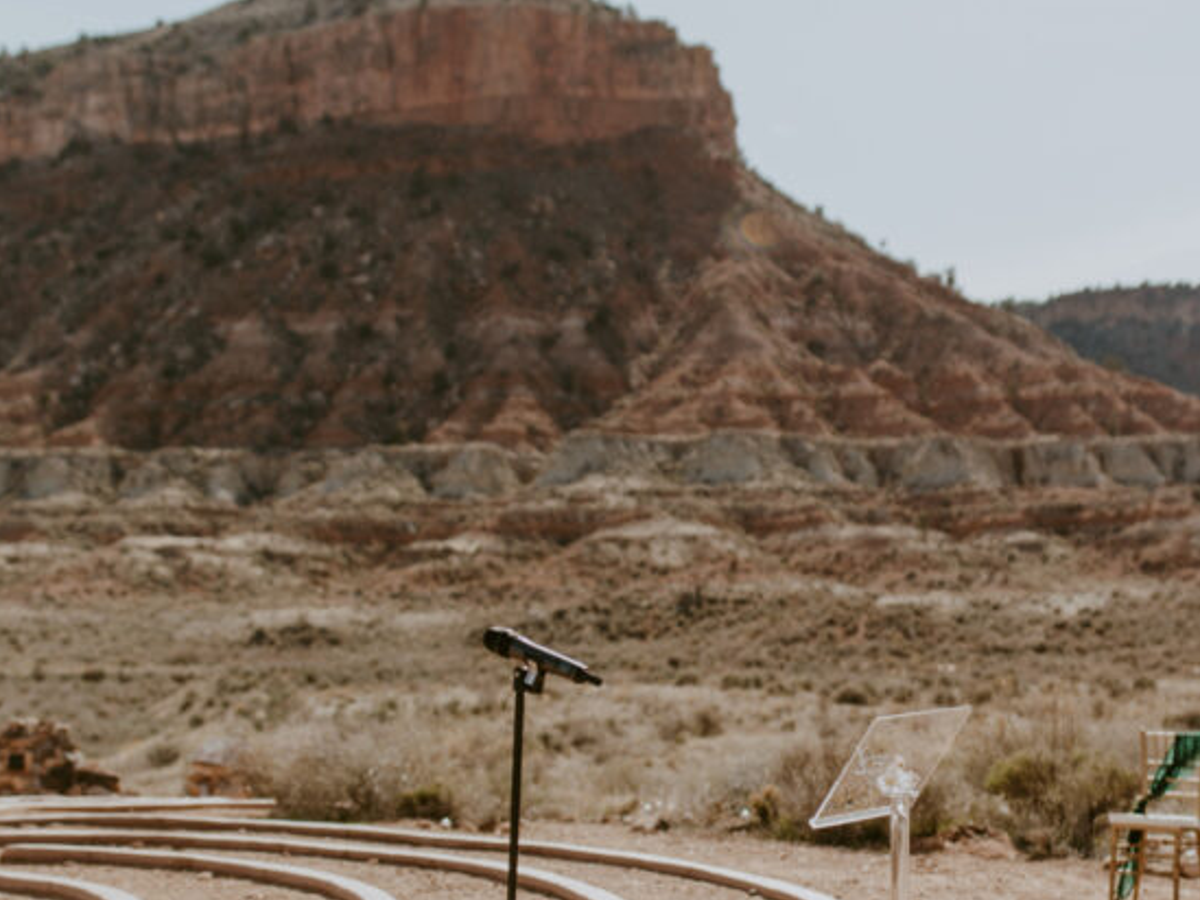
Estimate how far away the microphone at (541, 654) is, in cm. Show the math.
Opposite edges: (483, 632), (600, 686)
Real size across the line of sight ≈ 29.2 cm
Size in the image = √((600 − 483)² + (686 − 632)²) = 129 px
Focal length ≈ 1770 px
Distance from the camera = focal length × real size ÷ size in the image = 1770 × 29.2 ÷ 129 = 400.7 cm
